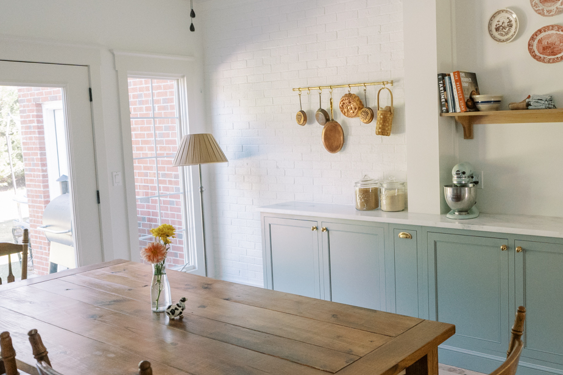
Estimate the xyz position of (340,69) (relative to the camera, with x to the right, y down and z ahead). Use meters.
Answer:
(0.45, -0.88, 4.17)

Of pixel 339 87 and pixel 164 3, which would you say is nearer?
pixel 339 87

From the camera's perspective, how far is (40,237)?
4.44m

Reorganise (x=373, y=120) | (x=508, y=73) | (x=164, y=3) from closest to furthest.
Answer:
(x=508, y=73) → (x=373, y=120) → (x=164, y=3)

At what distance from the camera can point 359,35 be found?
4008mm

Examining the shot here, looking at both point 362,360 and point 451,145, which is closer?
point 362,360

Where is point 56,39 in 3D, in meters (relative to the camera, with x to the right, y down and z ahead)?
(-1.50, -1.04, 4.39)

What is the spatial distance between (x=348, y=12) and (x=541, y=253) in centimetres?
225

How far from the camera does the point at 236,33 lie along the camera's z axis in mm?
4911

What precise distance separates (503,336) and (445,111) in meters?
1.40

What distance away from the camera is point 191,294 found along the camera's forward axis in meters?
2.69

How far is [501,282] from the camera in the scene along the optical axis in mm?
3006

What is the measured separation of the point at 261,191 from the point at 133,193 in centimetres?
97

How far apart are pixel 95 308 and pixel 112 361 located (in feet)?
2.07

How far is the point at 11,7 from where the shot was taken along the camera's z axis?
4.20 metres

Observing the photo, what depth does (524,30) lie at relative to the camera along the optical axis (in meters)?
3.19

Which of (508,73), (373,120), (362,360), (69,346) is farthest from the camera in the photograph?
(373,120)

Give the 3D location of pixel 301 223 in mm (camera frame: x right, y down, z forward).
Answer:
(167, 251, 4022)

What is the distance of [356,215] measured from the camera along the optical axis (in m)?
3.72

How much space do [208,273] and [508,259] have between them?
10.1 ft

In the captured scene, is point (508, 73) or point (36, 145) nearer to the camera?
point (508, 73)

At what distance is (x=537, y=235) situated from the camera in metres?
2.80

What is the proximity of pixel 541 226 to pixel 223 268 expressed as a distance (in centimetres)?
316
